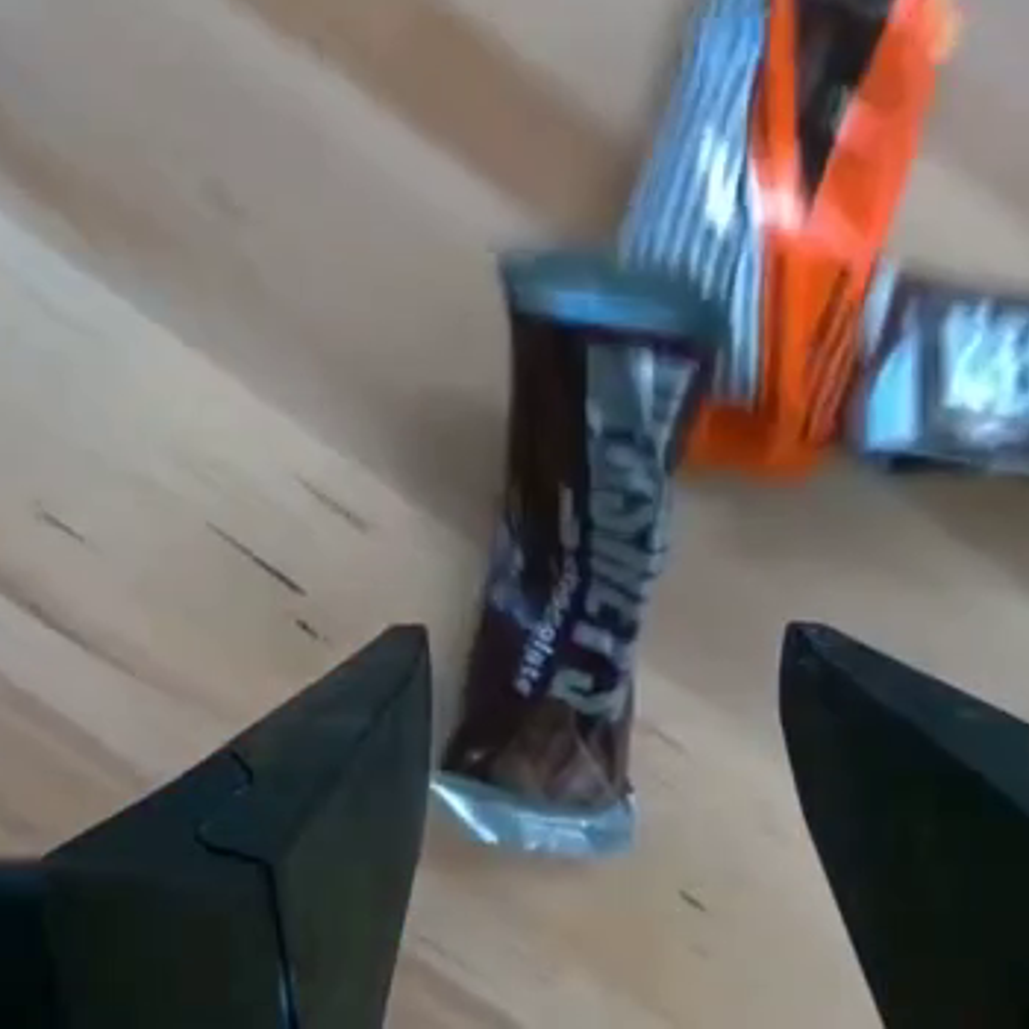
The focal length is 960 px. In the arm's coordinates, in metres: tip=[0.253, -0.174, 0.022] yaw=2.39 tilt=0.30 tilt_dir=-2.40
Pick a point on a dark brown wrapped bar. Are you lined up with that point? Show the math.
Dark brown wrapped bar: pixel (586, 592)
Spot straight below the gripper: (605, 626)
Gap right in the image ≈ -0.003 m
Gap up in the image ≈ 0.004 m
Image right, in the arm's axes = (cos(yaw), sin(yaw)) = (cos(2.39), sin(2.39)) = (-0.731, 0.683)
Image up, in the arm's axes = (-sin(yaw), cos(yaw)) = (-0.683, -0.731)
Move = gap right × image right + gap up × image up = -0.003 × (-0.731, 0.683) + 0.004 × (-0.683, -0.731) = (-0.001, -0.005) m
New position = tip + move = (0.253, -0.174) + (-0.001, -0.005) = (0.252, -0.179) m
Distance to move = √((-0.001)² + (-0.005)²) = 0.005 m
Lined up (within 0.02 m)? 0.005 < 0.02, so yes
